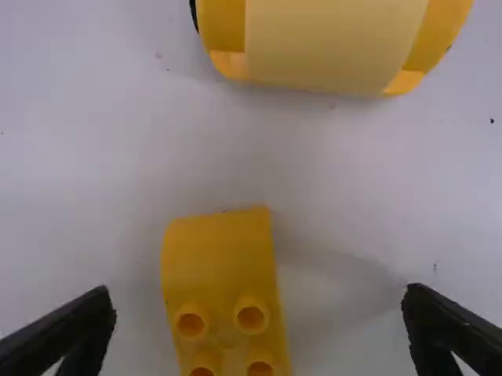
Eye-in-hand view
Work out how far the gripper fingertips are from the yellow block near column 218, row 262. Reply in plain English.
Straight-line range from the fingertips to the yellow block near column 218, row 262: 0.022 m.
